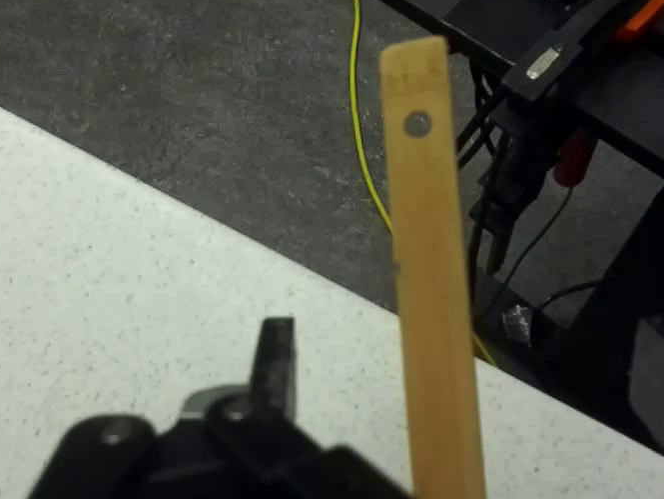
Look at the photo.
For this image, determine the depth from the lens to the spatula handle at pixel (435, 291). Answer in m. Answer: That's 0.125m.
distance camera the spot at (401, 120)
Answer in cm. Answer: Roughly 13.0cm.
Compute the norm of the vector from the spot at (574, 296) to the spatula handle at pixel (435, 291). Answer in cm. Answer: Approximately 109.0cm.
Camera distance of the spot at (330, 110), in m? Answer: It's 1.384m away.
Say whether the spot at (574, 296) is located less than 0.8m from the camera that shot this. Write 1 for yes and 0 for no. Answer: 0
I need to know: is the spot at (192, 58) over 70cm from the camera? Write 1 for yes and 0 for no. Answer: 1
